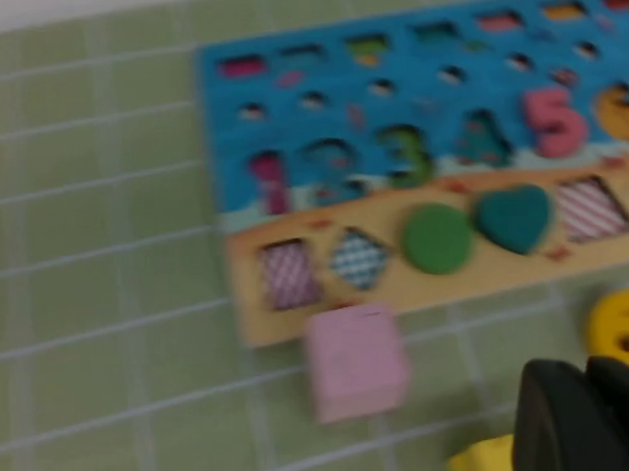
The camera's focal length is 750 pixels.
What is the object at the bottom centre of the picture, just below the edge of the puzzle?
It is a pink block.

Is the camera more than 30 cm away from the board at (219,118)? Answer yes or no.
Yes

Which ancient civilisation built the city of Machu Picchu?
The Inca

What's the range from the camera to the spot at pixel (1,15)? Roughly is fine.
That's 45 cm.

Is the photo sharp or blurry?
The photo is blurry, with soft edges on the objects.

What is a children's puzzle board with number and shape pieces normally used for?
Learning numbers and shapes through play

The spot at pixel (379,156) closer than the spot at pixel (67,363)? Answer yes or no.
No

